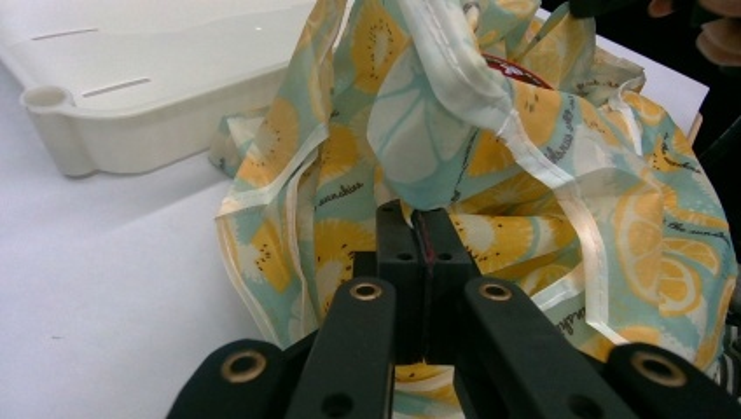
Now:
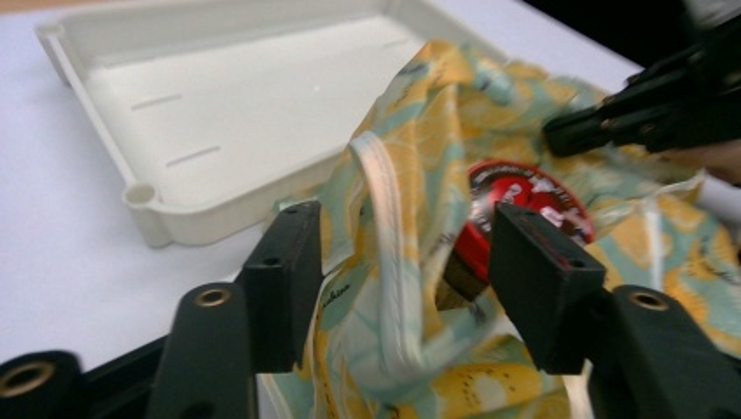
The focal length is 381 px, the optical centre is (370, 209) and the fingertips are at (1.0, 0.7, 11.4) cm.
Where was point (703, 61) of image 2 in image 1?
out of view
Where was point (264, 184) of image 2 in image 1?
[210, 90]
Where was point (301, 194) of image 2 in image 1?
[252, 112]
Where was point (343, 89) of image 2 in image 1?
[287, 29]
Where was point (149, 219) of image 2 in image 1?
[60, 131]
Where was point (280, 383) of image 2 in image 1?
[252, 287]
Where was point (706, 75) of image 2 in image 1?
out of view
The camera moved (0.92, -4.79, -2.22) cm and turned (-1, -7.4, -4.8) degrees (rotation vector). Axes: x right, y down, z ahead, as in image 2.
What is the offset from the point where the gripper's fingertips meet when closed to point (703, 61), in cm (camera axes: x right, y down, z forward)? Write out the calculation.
In image 1: out of view, so can't triangulate
Estimated depth ≈ 22.1 cm
Right of the camera ≈ 19.5 cm
Down from the camera ≈ -8.7 cm
From the fingertips = (right, down, depth) − fingertips = (19.5, -8.7, 22.1) − (1.0, 0.7, 11.4) = (18.5, -9.4, 10.7) cm
Between the fingers? no
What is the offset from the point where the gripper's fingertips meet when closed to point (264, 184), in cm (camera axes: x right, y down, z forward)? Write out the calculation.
In image 1: (210, 90)
Lens distortion: small
With the camera's turn undone = (210, 90) rotated by (1, 7.4, 4.8) degrees = (275, 77)
Disparity in y = 77 − 184 = -107 px
Pixels from centre = 77 − 209 = -132 px
Depth = (focal length × move down − pixels from centre × move ahead) ÷ disparity = (381 × (-4.79) − (-132) × (-2.22)) ÷ (-107) = (-1824.99 − 293.04) ÷ (-107) = -2118.03 ÷ (-107) = 19.8 cm
Right of the camera = (x − centre x) × depth ÷ focal length = (264 − 370) × 19.8 ÷ 381 = -5.5 cm
Down from the camera = (y − centre y) × depth ÷ focal length = (184 − 209) × 19.8 ÷ 381 = -1.3 cm
From the fingertips = (right, down, depth) − fingertips = (-5.5, -1.3, 19.8) − (1.0, 0.7, 11.4) = (-6.5, -2.0, 8.4) cm
Between the fingers? no
